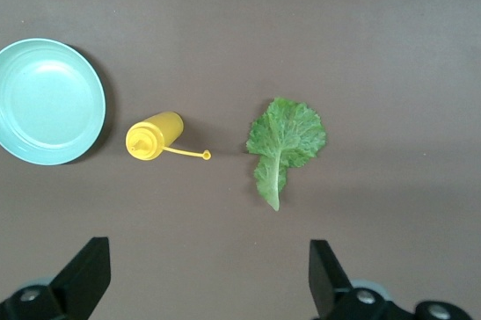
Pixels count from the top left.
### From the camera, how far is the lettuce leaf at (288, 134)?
~53.2 cm

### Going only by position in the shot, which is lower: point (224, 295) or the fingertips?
point (224, 295)

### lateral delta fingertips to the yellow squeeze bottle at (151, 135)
left: 8.6 cm

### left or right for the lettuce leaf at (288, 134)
right

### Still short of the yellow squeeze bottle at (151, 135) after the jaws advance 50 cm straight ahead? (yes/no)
no

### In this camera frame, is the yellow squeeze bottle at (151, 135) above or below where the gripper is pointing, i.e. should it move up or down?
up

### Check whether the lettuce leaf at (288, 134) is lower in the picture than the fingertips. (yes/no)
no

